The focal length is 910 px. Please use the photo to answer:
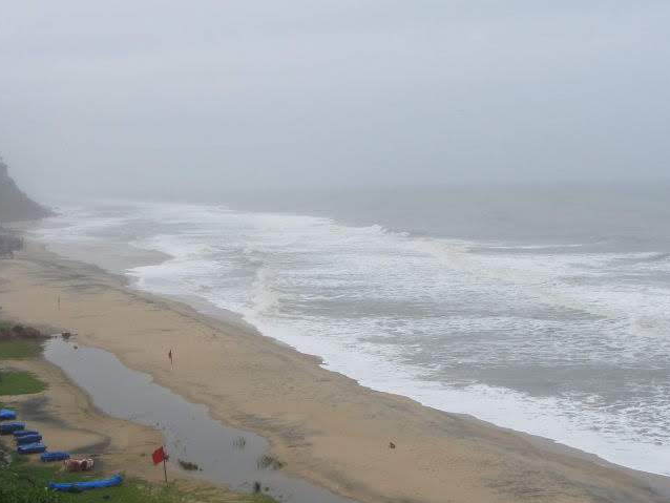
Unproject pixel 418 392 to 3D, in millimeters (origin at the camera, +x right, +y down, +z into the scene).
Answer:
(1737, 2952, 18861)

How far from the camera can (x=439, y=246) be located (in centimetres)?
5250

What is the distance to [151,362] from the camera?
21801mm

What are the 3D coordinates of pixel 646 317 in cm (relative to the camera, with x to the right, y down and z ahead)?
(908, 197, 2682)

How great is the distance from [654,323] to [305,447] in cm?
1428

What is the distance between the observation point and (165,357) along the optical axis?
2221cm

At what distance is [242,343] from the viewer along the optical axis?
23721 mm

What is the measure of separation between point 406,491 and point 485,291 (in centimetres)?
2015

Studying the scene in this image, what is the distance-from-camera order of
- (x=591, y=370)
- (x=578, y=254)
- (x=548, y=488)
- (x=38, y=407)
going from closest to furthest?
1. (x=548, y=488)
2. (x=38, y=407)
3. (x=591, y=370)
4. (x=578, y=254)

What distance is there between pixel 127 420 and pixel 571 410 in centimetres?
849

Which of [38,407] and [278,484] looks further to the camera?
[38,407]

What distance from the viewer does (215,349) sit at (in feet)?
75.6

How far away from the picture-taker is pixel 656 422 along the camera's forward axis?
16570mm

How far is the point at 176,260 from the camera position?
45430 millimetres

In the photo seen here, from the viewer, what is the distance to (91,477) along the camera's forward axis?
13.1 metres

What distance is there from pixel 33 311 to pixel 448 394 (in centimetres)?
1632

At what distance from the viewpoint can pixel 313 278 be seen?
37428 mm

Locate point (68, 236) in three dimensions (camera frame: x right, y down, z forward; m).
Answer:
(-18.70, -1.00, 63.00)

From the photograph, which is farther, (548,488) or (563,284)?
(563,284)

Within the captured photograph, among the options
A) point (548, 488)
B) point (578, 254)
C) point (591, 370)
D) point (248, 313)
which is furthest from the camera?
point (578, 254)

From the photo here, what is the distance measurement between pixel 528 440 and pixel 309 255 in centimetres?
3223

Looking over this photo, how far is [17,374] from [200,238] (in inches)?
1539

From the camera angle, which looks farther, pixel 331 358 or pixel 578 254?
pixel 578 254
